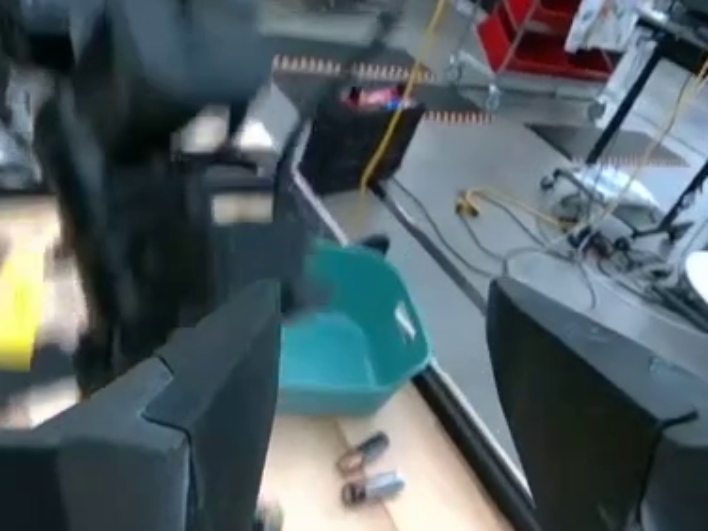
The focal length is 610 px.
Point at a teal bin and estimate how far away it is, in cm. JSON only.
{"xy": [356, 347], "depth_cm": 58.4}
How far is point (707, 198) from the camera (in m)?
3.418
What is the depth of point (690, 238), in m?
3.288
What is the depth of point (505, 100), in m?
4.383
